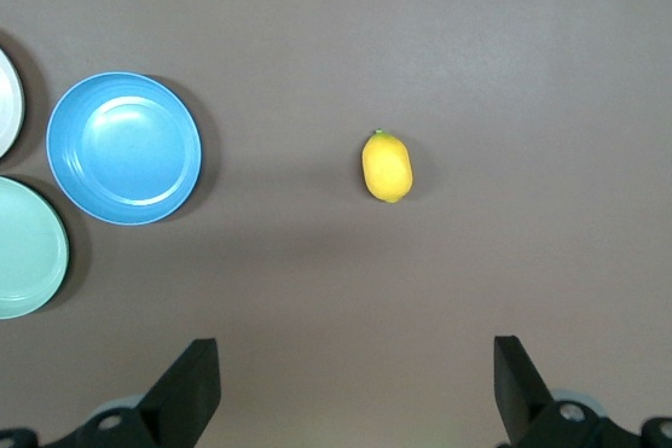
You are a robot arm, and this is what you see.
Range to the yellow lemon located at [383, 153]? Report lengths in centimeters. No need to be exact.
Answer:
57cm or so.
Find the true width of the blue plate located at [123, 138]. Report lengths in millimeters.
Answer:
My estimate is 196mm.
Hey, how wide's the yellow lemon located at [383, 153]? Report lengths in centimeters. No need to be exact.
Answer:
Somewhere near 6cm.
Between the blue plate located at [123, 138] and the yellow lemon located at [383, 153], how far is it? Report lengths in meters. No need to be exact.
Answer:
Somewhere around 0.35m.
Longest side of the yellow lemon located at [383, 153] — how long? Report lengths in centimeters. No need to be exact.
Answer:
Probably 9cm.
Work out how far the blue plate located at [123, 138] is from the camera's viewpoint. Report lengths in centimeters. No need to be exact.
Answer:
Somewhere near 61cm.
